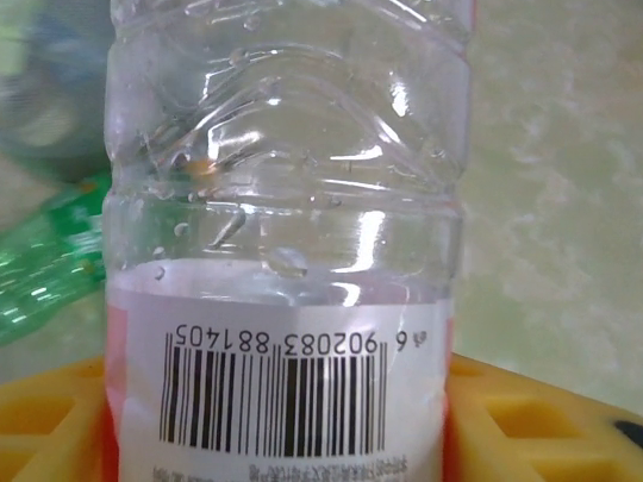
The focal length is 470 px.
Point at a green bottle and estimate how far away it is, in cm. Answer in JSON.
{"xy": [25, 269], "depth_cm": 26.1}
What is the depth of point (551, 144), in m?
0.321
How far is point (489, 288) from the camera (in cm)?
28.0
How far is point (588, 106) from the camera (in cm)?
33.3
